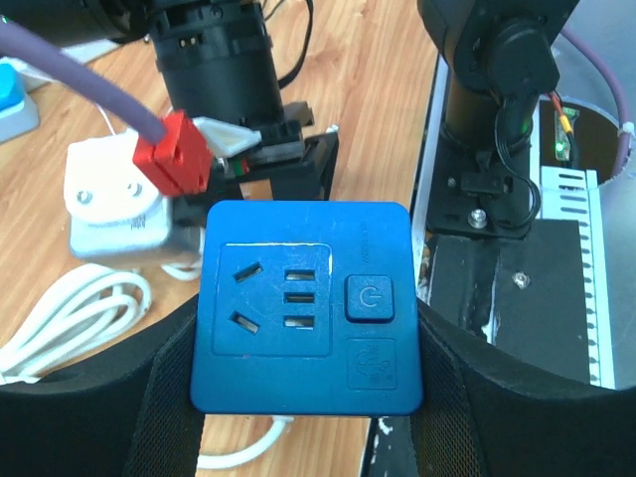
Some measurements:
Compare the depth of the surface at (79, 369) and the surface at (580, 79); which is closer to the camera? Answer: the surface at (79, 369)
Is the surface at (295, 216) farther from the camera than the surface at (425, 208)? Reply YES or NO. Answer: NO
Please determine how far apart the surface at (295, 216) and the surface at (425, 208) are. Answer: roughly 8.9in
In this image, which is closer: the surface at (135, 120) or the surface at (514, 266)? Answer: the surface at (135, 120)
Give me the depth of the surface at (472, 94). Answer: roughly 11.4in
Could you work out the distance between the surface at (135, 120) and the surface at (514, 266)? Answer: roughly 9.9in
